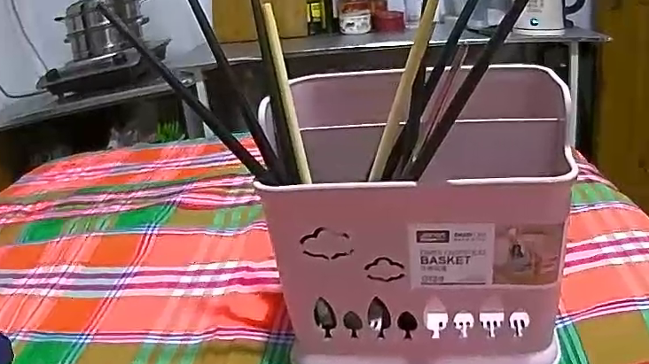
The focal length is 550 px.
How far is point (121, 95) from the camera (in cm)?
125.3
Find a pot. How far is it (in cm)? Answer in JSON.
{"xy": [89, 34], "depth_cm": 133.0}
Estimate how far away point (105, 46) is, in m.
1.353
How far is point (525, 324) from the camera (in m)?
0.258
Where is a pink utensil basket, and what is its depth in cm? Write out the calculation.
Pixel: (434, 277)
Endpoints: (267, 222), (567, 220)
Span in the image = √((567 - 267)² + (222 - 220)²) = 300 px
Physical span ≈ 13.4 cm
Depth = focal length × physical span / span in the image = 550 × 13.4 / 300 = 24.6 cm
